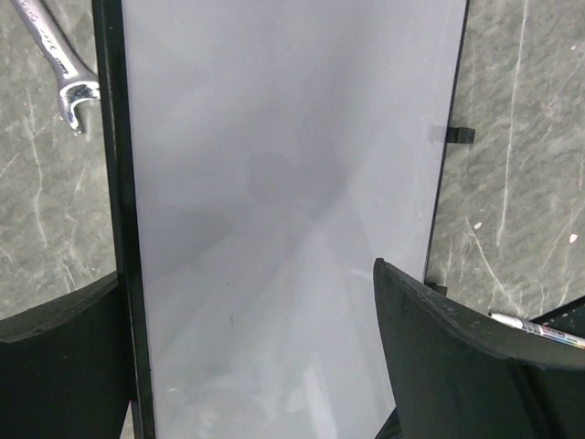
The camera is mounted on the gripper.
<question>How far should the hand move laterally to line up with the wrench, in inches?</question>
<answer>6.2 inches left</answer>
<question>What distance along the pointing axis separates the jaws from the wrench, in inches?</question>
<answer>~7.9 inches</answer>
